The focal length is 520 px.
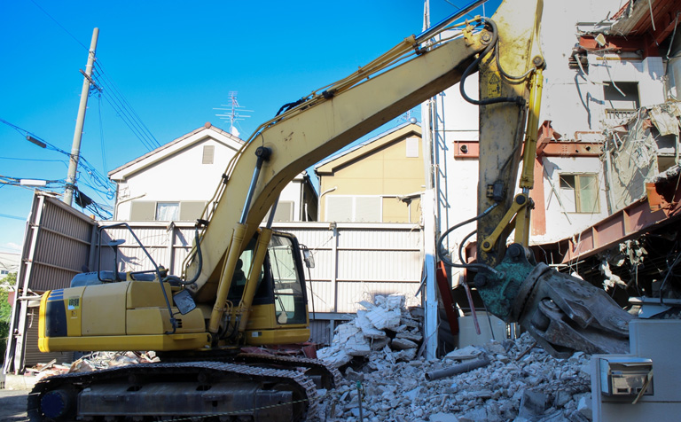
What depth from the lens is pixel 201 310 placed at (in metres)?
6.39

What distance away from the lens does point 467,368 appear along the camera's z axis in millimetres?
8641

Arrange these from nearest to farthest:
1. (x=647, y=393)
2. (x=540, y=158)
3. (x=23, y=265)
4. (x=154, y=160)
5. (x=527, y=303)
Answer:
(x=647, y=393) → (x=527, y=303) → (x=23, y=265) → (x=540, y=158) → (x=154, y=160)

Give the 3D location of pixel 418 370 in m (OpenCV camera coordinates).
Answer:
(1.49, 3.06, 10.03)

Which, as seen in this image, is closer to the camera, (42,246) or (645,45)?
(42,246)

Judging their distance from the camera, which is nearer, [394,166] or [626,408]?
[626,408]

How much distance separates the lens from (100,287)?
6305 mm

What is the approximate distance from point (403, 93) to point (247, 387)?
3.61m

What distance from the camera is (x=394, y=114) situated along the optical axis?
5500 mm

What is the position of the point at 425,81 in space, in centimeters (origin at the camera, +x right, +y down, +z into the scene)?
(84, -128, 516)

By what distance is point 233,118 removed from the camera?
82.6 feet

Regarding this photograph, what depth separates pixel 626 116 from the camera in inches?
627

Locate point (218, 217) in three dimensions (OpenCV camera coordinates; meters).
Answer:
(-1.52, 0.08, 6.50)

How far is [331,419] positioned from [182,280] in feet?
8.40

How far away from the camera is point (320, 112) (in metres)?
5.84

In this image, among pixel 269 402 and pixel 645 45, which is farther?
pixel 645 45

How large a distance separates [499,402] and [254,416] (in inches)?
110

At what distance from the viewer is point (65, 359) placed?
12.8m

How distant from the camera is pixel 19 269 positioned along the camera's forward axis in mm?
11656

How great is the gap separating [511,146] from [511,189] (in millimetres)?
381

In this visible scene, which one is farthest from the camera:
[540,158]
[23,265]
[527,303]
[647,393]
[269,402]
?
[540,158]

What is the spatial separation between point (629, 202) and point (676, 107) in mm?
2667

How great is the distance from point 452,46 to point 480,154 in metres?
1.14
